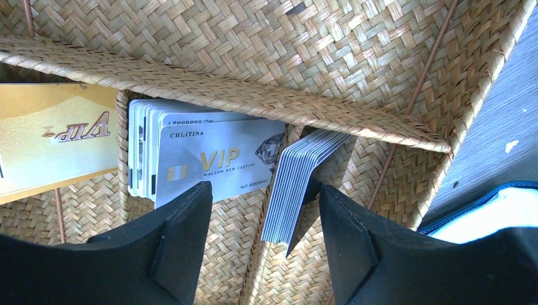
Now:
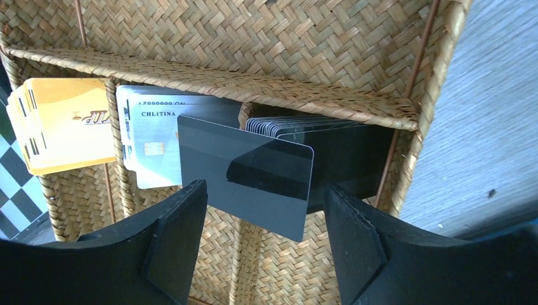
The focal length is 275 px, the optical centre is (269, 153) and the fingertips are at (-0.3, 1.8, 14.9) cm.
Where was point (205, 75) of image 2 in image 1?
[235, 90]
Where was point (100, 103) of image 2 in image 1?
[80, 114]
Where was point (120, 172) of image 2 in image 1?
[121, 198]
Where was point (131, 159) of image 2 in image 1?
[139, 184]
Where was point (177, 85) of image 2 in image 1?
[222, 105]
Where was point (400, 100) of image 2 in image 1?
[407, 117]
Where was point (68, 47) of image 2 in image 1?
[12, 36]
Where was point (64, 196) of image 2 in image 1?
[8, 230]
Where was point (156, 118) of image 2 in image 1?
[184, 139]
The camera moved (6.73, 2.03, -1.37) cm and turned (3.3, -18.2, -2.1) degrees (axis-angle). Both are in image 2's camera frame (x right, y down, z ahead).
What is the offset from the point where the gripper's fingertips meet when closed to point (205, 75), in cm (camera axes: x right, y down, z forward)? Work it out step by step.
Match in image 1: (235, 90)
Lens distortion: small
With the camera's turn undone = (235, 90) rotated by (-3.3, 18.2, 2.1) degrees = (325, 106)
Shift in x = 325 - 205 = 120 px
Pixels from centre = 325 - 269 = 56 px
Depth = (focal length · move right - pixels from centre · move ahead) / shift = (275 · 6.73 - 56 · (-1.37)) / 120 = (1850.75 - (-76.72)) / 120 = 1927.47 / 120 = 16.1 cm
Right of the camera = (x - centre x) · depth / focal length = (205 - 269) · 16.1 / 275 = -3.7 cm
Down from the camera = (y - centre y) · depth / focal length = (75 - 153) · 16.1 / 275 = -4.6 cm
Offset = (right, down, depth) - fingertips = (-3.7, -4.6, 16.1) - (-0.3, 1.8, 14.9) = (-3.4, -6.4, 1.2) cm
If I closed now, would that point be between the fingertips? no
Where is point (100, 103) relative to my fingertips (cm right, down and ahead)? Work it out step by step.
Match in image 1: (80, 114)
Lens distortion: small
With the camera's turn undone = (80, 114) rotated by (-3.3, 18.2, 2.1) degrees = (190, 130)
Shift in x = 190 - 100 = 90 px
Pixels from centre = 190 - 269 = -79 px
Depth = (focal length · move right - pixels from centre · move ahead) / shift = (275 · 6.73 - (-79) · (-1.37)) / 90 = (1850.75 - 108.23) / 90 = 1742.52 / 90 = 19.4 cm
Right of the camera = (x - centre x) · depth / focal length = (100 - 269) · 19.4 / 275 = -11.9 cm
Down from the camera = (y - centre y) · depth / focal length = (103 - 153) · 19.4 / 275 = -3.5 cm
Offset = (right, down, depth) - fingertips = (-11.9, -3.5, 19.4) - (-0.3, 1.8, 14.9) = (-11.6, -5.3, 4.5) cm
If I closed now, would that point be between the fingertips? no
